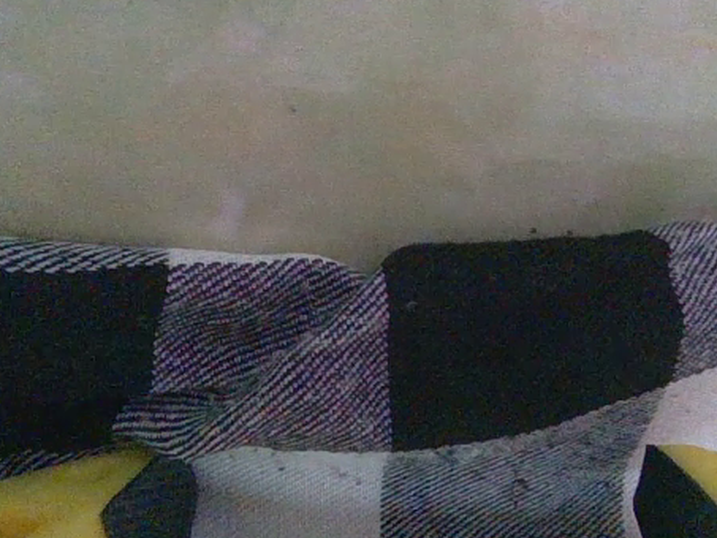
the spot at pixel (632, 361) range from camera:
0.088 m
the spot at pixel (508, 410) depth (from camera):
0.089 m
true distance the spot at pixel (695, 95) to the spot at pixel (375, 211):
0.052 m
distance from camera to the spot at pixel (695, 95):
0.089 m
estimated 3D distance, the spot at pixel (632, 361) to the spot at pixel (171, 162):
0.069 m
